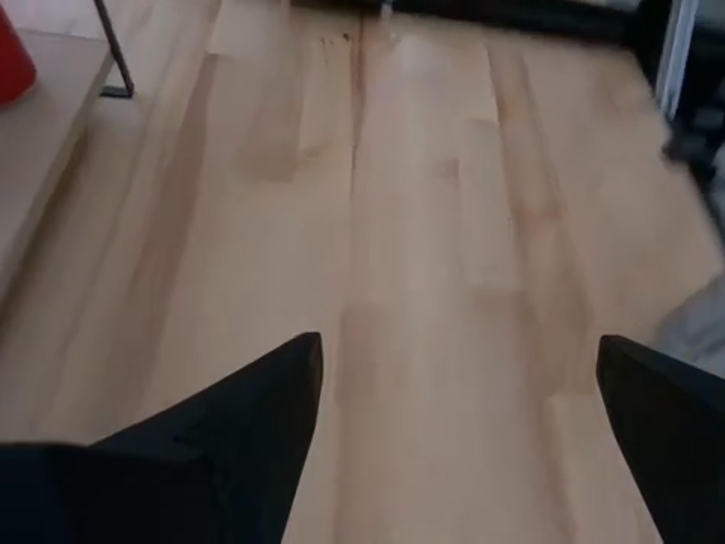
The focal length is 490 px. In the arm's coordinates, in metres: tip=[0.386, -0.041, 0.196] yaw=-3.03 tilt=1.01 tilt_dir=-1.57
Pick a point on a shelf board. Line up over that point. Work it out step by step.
Shelf board: pixel (21, 136)
Going straight down, the gripper lands at: (384, 533)
Gap right in the picture ≈ -0.247 m
Gap up in the picture ≈ 0.204 m
Picture right, in the arm's axes = (cos(yaw), sin(yaw)) = (cos(-3.03), sin(-3.03)) = (-0.994, -0.111)
Picture up, in the arm's axes = (-sin(yaw), cos(yaw)) = (0.111, -0.994)
Move = gap right × picture right + gap up × picture up = -0.247 × (-0.994, -0.111) + 0.204 × (0.111, -0.994) = (0.268, -0.175) m
Goal = tip + move = (0.386, -0.041) + (0.268, -0.175) = (0.654, -0.216) m
Distance to move = √(0.268² + (-0.175)²) = 0.320 m
Lined up already (within 0.02 m)? 0.320 ≥ 0.02, so no
